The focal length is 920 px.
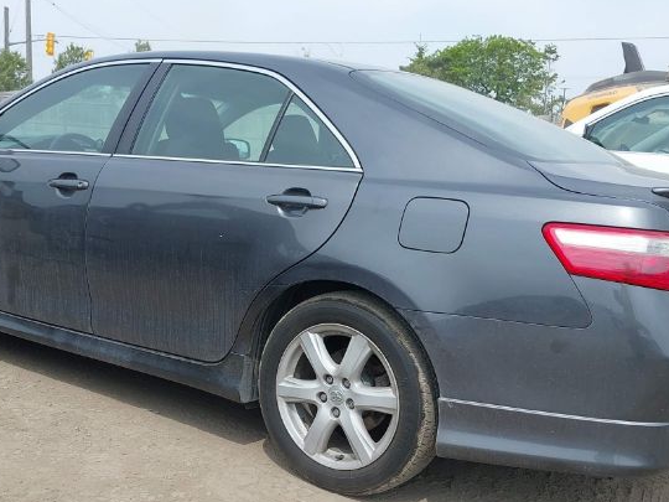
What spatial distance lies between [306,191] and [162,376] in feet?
3.52

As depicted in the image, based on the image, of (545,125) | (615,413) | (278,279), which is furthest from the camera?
(545,125)

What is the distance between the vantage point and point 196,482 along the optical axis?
3.43 metres

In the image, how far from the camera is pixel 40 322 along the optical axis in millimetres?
4294

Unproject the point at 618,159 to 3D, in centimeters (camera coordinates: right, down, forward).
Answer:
(123, -40, 405)

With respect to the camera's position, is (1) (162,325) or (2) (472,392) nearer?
(2) (472,392)

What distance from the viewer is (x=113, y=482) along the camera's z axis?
11.0 ft

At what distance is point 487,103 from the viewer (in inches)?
164

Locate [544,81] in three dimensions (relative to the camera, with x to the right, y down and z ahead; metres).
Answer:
(16.57, -13.38, 73.85)

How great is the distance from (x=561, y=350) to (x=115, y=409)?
2172mm

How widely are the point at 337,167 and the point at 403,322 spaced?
65 cm

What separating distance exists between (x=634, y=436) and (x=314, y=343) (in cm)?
115

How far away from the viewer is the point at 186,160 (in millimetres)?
3867

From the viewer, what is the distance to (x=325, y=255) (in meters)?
3.31

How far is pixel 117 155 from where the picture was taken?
409cm

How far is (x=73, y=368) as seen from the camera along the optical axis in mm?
4761

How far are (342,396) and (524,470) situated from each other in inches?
38.7

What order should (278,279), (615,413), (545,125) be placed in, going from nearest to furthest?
(615,413) < (278,279) < (545,125)

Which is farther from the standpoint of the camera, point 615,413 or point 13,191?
point 13,191

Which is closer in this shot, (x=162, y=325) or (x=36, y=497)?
(x=36, y=497)

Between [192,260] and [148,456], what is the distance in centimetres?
81

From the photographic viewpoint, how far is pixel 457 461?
3883 millimetres

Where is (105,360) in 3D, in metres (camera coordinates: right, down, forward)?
(-1.02, 0.49, 4.06)
